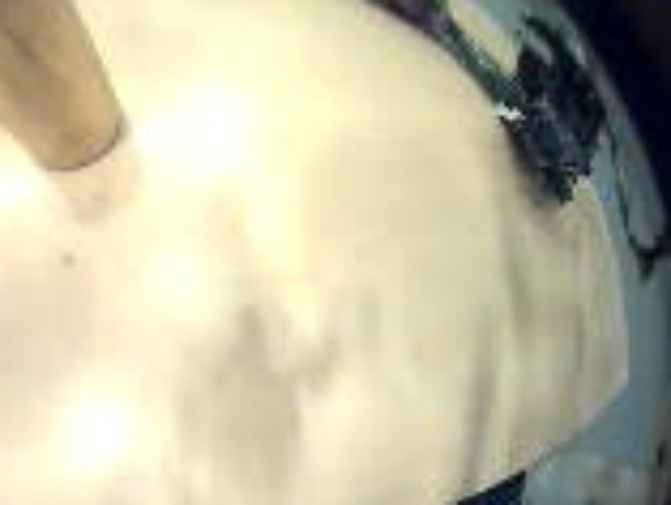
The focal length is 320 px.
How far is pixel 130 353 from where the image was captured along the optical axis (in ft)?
0.712

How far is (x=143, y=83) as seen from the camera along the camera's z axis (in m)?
0.308

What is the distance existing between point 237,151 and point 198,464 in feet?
0.928

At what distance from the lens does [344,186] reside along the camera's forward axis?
0.338 meters

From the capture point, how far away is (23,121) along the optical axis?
166 mm

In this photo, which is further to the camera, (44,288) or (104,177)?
(104,177)

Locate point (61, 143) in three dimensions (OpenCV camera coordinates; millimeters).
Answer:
(-199, -111, 207)

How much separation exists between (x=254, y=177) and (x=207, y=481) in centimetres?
27.0

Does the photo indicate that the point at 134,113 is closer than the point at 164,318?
No

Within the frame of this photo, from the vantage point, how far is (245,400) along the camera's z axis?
0.801 feet

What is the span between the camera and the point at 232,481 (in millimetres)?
221

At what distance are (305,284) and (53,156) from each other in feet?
0.815

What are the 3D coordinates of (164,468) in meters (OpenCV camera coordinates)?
(-0.117, 0.174, 0.200)

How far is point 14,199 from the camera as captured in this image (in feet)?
0.710

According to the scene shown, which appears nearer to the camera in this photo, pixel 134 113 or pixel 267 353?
pixel 267 353

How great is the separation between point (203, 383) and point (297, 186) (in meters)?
0.195

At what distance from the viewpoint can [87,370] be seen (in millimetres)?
197

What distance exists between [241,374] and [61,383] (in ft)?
0.522

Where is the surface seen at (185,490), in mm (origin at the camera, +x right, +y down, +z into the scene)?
(-97, 192, 202)

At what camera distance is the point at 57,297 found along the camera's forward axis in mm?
205

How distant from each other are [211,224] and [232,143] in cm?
8.8
